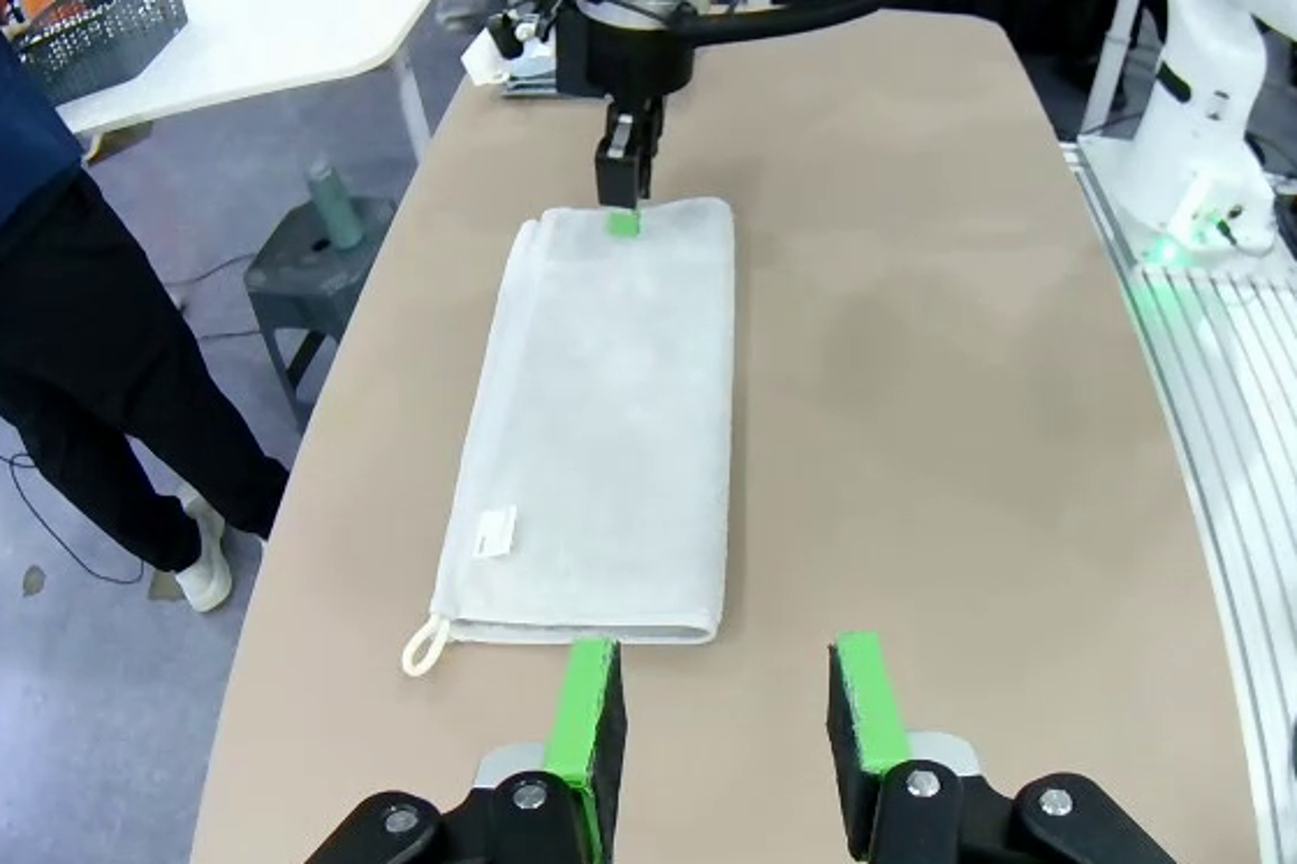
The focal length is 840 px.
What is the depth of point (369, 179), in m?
2.149
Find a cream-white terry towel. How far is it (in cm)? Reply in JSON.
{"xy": [587, 526], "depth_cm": 49.2}
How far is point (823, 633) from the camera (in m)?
0.452
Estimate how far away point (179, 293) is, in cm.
192.6
